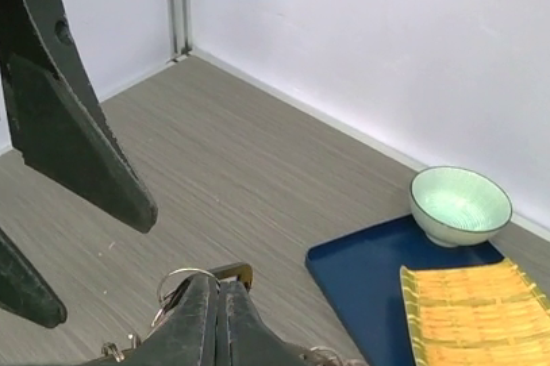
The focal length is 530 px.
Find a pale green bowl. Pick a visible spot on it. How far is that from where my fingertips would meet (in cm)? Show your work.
Where the fingertips would meet: pixel (220, 292), depth ≈ 14.9 cm
Pale green bowl: pixel (461, 208), depth ≈ 62.4 cm
Forward = object depth - fingertip depth = 62.4 - 14.9 = 47.5 cm
Right of the fingertips ≈ 27.6 cm
Down from the fingertips ≈ -4.2 cm
Straight-line distance = √(forward² + right² + down²) = √(47.5² + 27.6² + (-4.2)²) = 55.1 cm
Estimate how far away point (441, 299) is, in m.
0.547
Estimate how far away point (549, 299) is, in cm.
57.5
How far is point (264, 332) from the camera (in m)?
0.100
